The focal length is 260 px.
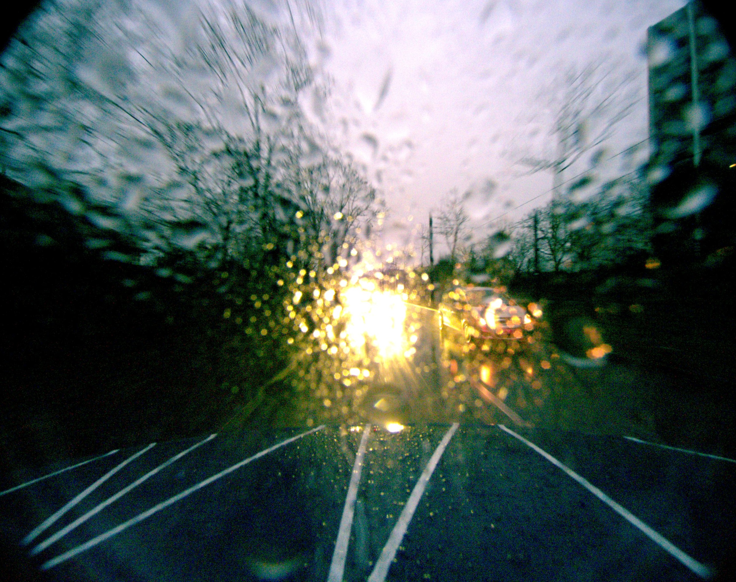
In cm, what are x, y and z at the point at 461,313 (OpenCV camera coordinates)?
(284, 60, 795)

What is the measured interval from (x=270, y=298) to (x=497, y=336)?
998cm

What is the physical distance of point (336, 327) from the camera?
487 inches

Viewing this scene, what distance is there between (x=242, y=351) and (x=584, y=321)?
1349cm

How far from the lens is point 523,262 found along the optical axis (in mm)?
53192

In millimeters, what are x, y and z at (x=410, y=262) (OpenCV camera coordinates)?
(6164, -4710, 38646)

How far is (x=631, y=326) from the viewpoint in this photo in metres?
9.71

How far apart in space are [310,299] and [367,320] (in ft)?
18.4

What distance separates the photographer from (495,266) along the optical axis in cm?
5040

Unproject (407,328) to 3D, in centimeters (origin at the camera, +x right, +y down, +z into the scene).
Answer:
(171, 157, 1155)

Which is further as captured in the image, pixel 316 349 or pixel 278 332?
pixel 278 332

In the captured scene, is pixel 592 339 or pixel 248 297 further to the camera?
pixel 248 297

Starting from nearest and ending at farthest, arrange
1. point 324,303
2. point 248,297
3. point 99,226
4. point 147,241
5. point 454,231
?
point 99,226
point 147,241
point 248,297
point 454,231
point 324,303

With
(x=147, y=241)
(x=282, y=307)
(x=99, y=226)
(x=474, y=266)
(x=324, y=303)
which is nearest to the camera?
(x=99, y=226)

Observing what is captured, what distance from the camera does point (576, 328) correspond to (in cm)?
921

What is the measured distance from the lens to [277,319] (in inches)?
386

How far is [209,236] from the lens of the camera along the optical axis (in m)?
10.2

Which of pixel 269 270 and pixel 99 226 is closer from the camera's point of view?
pixel 99 226

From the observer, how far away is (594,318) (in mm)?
12298

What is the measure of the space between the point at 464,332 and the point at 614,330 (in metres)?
5.79

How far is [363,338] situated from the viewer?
16194mm

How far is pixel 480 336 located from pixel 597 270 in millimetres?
38633

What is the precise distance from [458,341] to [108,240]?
10.2m
